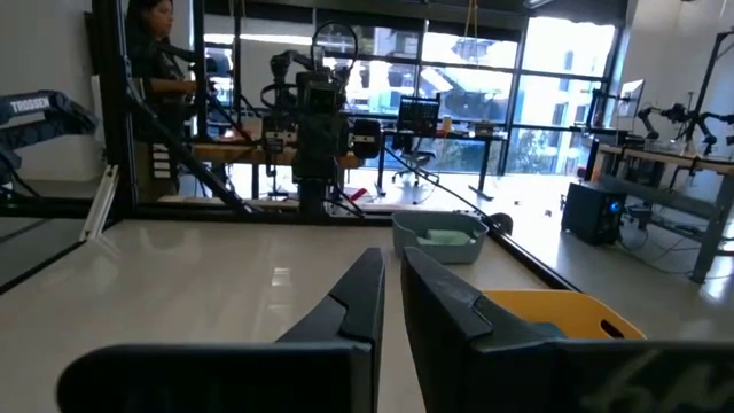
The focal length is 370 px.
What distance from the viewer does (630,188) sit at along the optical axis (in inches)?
131.00

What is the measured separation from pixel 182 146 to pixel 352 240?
0.365 metres

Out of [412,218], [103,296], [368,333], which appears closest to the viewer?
[368,333]

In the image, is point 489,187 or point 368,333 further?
point 489,187

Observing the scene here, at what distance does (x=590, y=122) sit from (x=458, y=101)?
56.99 inches

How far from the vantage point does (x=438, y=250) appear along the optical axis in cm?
59.6

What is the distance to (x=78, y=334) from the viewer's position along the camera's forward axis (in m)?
0.375

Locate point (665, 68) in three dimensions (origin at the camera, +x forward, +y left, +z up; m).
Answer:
(3.621, -2.960, 1.339)

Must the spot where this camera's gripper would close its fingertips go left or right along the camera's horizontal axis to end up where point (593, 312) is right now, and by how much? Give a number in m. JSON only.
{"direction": "right", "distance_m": 0.233}

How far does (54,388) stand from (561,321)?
0.483 m

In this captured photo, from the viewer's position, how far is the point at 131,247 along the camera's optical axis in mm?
594

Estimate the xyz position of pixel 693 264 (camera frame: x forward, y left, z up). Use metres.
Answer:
(2.952, -2.634, -0.481)

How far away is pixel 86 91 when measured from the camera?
3202 mm

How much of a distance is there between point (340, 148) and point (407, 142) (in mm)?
3246

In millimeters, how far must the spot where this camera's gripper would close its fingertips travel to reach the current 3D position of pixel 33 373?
389

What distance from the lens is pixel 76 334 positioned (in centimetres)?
37.4

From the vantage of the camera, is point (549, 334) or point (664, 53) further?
point (664, 53)

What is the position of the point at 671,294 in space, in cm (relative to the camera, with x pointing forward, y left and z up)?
(249.4, -207.7, -60.8)

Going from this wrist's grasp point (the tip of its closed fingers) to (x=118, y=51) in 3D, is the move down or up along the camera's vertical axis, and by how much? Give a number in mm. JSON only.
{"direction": "up", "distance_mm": 276}

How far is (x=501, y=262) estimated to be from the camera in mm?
640

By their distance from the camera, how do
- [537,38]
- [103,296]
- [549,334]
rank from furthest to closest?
[537,38] → [103,296] → [549,334]

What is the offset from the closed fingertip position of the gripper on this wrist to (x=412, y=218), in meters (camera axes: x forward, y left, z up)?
(0.571, -0.076, -0.007)

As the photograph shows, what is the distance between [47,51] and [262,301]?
3.820 m

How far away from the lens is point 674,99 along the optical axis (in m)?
3.538

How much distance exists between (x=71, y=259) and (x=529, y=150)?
456.1cm

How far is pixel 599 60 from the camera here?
4187 millimetres

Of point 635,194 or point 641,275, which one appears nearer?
point 641,275
